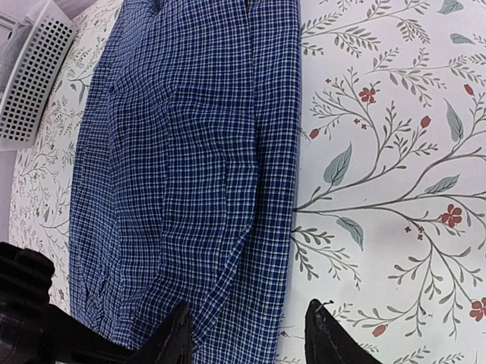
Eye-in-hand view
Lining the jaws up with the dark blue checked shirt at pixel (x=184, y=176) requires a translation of 0.050 metres to the left and 0.001 metres up.
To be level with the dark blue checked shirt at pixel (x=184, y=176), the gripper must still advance 0.130 metres.
